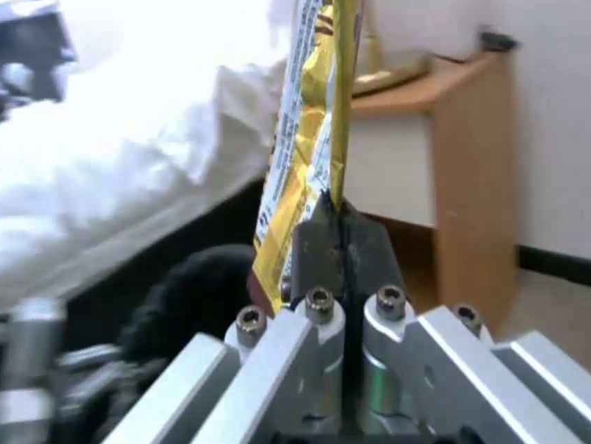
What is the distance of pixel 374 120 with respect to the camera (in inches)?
22.65

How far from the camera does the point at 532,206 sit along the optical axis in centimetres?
80.1

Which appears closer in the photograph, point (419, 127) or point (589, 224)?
point (419, 127)

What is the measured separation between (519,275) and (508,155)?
0.285m

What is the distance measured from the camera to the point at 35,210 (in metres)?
0.569

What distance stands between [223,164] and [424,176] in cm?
39.5

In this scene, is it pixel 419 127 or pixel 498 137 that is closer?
pixel 419 127

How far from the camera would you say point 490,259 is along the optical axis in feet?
2.259

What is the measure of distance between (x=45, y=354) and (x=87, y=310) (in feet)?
1.427

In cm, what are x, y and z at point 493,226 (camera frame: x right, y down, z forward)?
(40.8, 0.6, 68.5)

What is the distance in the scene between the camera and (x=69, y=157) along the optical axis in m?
0.596

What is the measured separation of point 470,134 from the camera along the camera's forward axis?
58.9cm

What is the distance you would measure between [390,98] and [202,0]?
2.361 ft

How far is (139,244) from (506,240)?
776 mm

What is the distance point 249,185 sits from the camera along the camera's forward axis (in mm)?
860

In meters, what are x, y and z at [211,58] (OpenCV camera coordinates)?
(-0.162, -0.237, 0.653)

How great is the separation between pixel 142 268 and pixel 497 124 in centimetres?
75.9

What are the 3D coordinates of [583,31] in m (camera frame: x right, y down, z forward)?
(0.554, -0.275, 0.633)

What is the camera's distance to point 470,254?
2.078 ft

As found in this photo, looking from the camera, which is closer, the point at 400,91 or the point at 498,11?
the point at 400,91

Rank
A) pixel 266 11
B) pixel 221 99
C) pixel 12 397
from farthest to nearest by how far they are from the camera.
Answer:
pixel 266 11 > pixel 221 99 > pixel 12 397

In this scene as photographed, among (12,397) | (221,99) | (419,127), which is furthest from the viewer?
(221,99)

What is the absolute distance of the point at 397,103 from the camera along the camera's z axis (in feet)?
1.726
